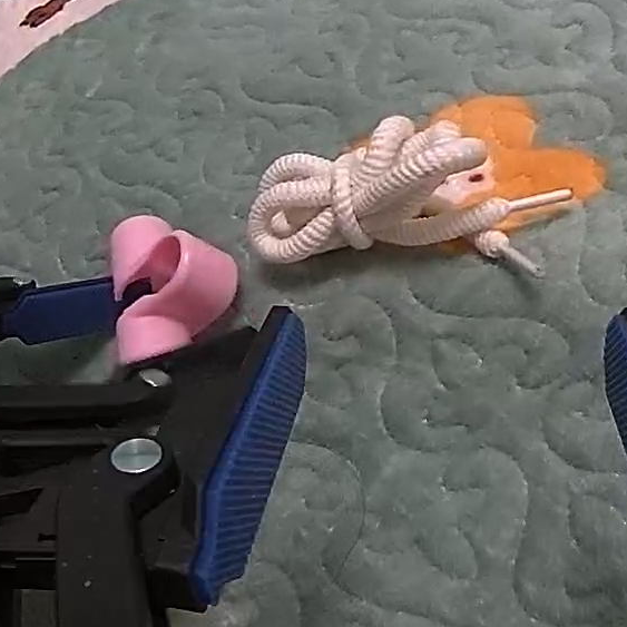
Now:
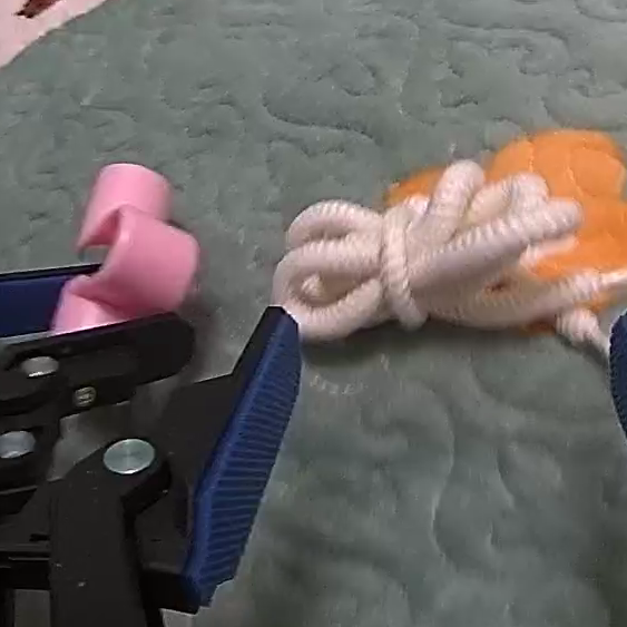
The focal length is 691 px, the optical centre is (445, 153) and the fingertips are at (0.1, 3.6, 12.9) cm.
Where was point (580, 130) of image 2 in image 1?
[500, 96]
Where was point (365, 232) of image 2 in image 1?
[320, 174]
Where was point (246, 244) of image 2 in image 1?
[229, 201]
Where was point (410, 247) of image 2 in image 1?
[353, 182]
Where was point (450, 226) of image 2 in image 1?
[384, 164]
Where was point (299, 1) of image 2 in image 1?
[270, 4]
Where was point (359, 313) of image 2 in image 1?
[315, 239]
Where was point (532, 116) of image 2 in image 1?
[462, 87]
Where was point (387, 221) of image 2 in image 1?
[337, 164]
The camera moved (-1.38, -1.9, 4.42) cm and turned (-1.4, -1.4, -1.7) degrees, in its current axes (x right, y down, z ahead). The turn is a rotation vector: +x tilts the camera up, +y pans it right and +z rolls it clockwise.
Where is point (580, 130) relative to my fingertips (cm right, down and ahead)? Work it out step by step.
In image 1: (500, 96)
Lens distortion: small
Without the rotation = (500, 96) rotated by (1.4, 1.4, 1.7) degrees = (519, 81)
Parallax in x = 519 − 580 = -61 px
Pixels from centre = 519 − 445 = 74 px
Depth = (focal length × move right − pixels from centre × move ahead) / parallax = (691 × (-1.38) − 74 × 4.42) / (-61) = (-953.58 − 327.08) / (-61) = -1280.66 / (-61) = 21.0 cm
Right of the camera = (x − centre x) × depth / focal length = (580 − 445) × 21.0 / 691 = 4.1 cm
Down from the camera = (y − centre y) × depth / focal length = (130 − 153) × 21.0 / 691 = -0.7 cm
From the fingertips = (right, down, depth) − fingertips = (4.1, -0.7, 21.0) − (0.1, 3.6, 12.9) = (4.0, -4.3, 8.1) cm
Would the fingertips close on that exact spot? no
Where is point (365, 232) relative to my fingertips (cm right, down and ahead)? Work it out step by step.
In image 1: (320, 174)
Lens distortion: small
Without the rotation = (320, 174) rotated by (1.4, 1.4, 1.7) degrees = (337, 154)
Parallax in y = 154 − 232 = -78 px
Pixels from centre = 154 − 153 = 1 px
Depth = (focal length × move down − pixels from centre × move ahead) / parallax = (691 × (-1.9) − 1 × 4.42) / (-78) = (-1312.9 − 4.42) / (-78) = -1317.32 / (-78) = 16.9 cm
Right of the camera = (x − centre x) × depth / focal length = (365 − 445) × 16.9 / 691 = -2.0 cm
Down from the camera = (y − centre y) × depth / focal length = (232 − 153) × 16.9 / 691 = 1.9 cm
From the fingertips = (right, down, depth) − fingertips = (-2.0, 1.9, 16.9) − (0.1, 3.6, 12.9) = (-2.1, -1.7, 4.0) cm
Would the fingertips close on that exact spot? no
